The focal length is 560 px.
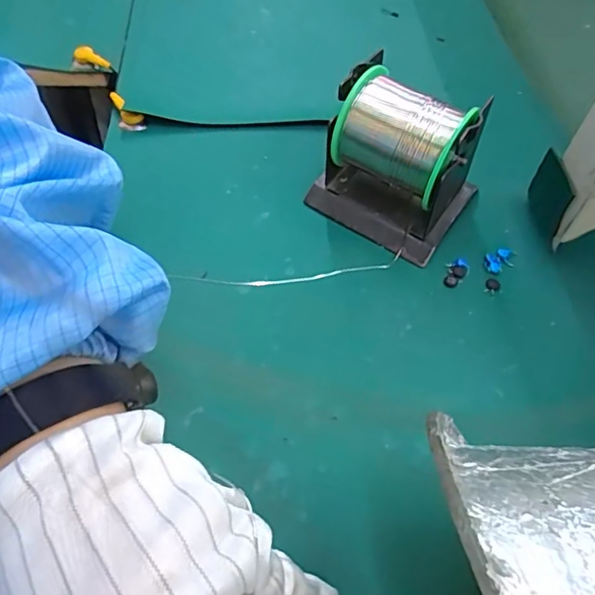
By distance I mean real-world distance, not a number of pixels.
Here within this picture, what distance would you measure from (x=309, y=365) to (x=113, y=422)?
132 millimetres

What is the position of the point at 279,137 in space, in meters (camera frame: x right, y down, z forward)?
(-0.013, -0.119, 0.401)

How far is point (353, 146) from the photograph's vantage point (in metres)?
0.340

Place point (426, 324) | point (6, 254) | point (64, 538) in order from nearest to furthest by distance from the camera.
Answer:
point (64, 538) < point (6, 254) < point (426, 324)

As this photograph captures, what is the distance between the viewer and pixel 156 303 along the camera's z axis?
0.230 m

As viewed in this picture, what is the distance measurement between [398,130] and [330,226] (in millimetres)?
77

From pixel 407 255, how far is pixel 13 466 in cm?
24.2

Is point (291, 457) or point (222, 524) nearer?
point (222, 524)

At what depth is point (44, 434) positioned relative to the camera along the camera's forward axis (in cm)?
20.0

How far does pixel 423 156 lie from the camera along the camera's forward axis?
325mm

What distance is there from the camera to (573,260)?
334 millimetres

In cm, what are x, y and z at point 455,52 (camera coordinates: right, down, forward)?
(13.9, -21.5, 46.6)

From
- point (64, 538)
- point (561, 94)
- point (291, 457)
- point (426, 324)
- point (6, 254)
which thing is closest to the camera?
point (64, 538)

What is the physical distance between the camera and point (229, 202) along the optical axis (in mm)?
374

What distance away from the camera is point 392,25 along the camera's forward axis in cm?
48.6

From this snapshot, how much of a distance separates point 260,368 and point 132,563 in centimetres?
14.7

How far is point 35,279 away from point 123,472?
8.0 centimetres

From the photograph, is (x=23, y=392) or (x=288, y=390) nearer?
(x=23, y=392)

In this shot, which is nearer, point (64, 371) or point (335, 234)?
point (64, 371)

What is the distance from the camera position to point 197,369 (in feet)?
1.009

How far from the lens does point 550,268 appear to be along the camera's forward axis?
1.120 feet

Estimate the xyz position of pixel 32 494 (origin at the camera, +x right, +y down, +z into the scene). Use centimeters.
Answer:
(-8.6, 6.4, 19.1)

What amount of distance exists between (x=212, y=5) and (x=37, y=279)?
406 millimetres
